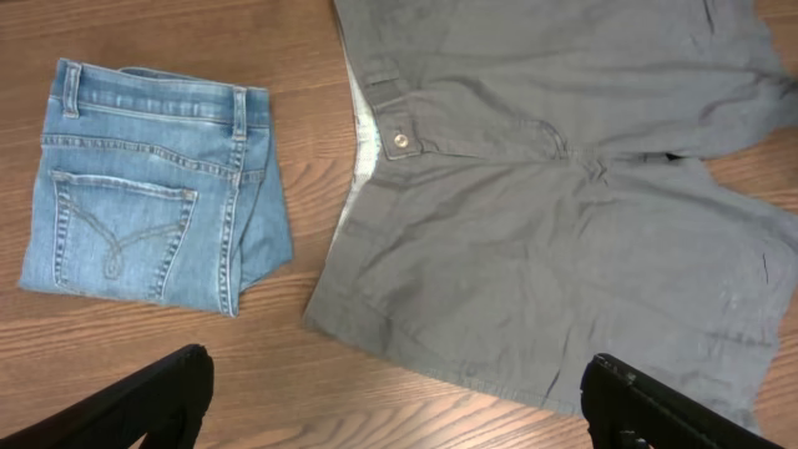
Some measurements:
Find: distance between gripper tips and the grey shorts located at (x=546, y=243). -> 40.6 cm.
Please report the up or down distance, in the wrist camera image, between the gripper's pointing line and the waistband located at (x=134, y=89). -> Up by 1.8 cm.
What is the separation between the fingertips and the denim located at (x=158, y=230)? -> 40.7 cm.
